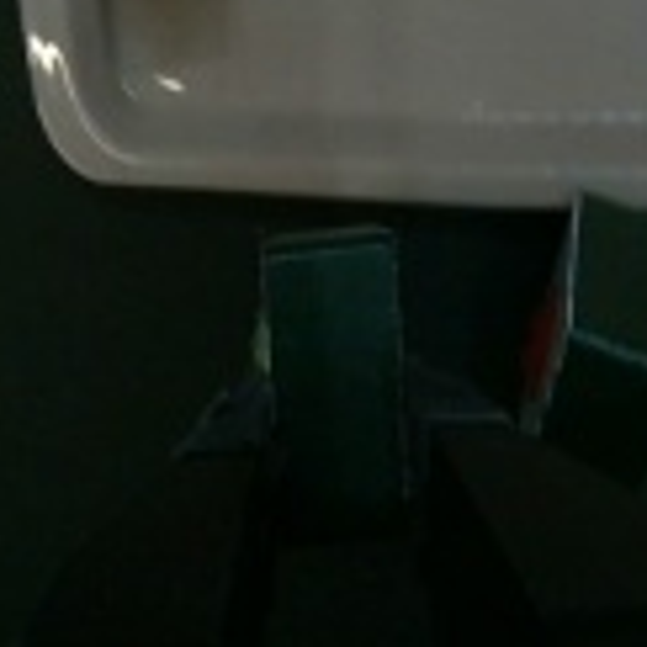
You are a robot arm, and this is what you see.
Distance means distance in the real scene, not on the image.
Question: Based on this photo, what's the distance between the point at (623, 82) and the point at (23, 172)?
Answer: That's roughly 0.136 metres.

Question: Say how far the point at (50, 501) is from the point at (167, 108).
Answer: That's roughly 0.089 metres.

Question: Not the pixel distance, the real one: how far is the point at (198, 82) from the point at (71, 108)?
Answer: Straight line: 0.029 metres.

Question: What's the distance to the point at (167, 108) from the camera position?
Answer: Maybe 0.181 metres.

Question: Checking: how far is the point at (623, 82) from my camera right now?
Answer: I'd say 0.159 metres.

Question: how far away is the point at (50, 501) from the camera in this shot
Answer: Maybe 0.219 metres.

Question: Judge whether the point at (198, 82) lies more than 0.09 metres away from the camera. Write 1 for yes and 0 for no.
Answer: 1

